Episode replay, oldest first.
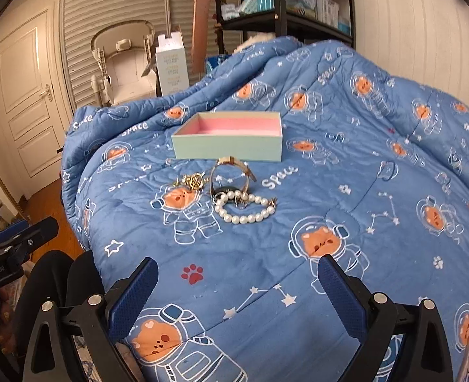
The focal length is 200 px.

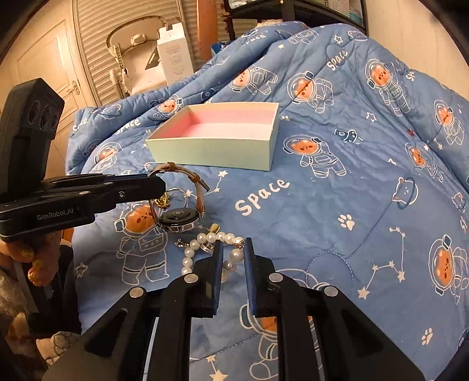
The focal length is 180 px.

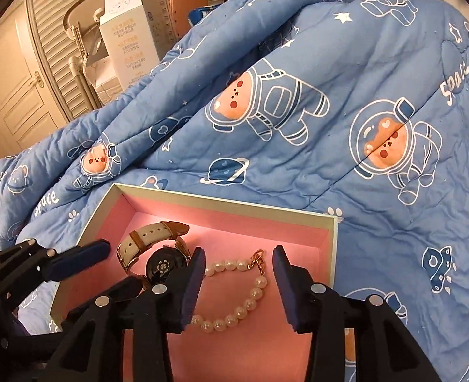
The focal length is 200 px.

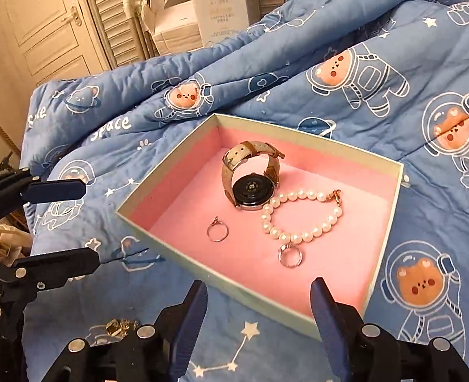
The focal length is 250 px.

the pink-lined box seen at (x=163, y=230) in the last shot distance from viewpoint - 23.0 centimeters
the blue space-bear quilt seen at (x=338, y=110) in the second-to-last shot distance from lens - 14.0 centimeters
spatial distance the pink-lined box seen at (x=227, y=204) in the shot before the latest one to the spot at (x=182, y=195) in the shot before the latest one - 3.5 centimeters
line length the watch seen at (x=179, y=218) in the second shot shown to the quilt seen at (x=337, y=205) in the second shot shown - 17.4 centimeters
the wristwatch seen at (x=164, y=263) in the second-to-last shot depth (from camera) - 15.3 centimeters
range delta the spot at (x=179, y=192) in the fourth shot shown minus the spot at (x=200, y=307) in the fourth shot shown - 15.3 centimeters
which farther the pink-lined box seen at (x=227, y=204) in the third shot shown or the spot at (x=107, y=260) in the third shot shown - The spot at (x=107, y=260) in the third shot shown
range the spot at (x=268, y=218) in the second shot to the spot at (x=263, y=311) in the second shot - 12.8 centimeters
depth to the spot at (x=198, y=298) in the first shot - 15.4 centimeters
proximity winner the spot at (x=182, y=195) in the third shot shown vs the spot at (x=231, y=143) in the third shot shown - The spot at (x=182, y=195) in the third shot shown
